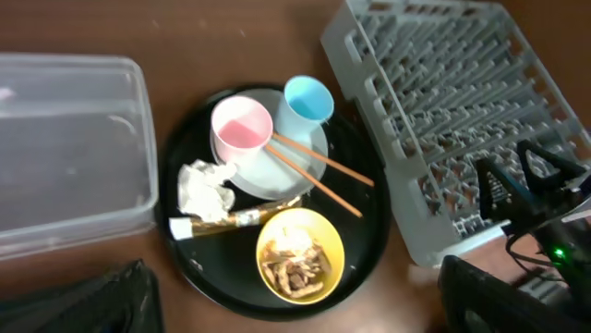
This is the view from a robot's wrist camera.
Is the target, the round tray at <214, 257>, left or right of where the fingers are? Left.
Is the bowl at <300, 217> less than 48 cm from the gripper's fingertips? Yes.
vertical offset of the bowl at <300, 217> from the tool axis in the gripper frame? 17.6 cm down.
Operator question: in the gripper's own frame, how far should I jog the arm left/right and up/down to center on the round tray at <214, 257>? 10.7 cm to the left, 20.7 cm down.
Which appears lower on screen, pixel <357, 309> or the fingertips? Pixel <357, 309>.
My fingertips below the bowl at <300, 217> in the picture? Yes.
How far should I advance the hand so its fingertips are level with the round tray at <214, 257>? 23.0 cm.
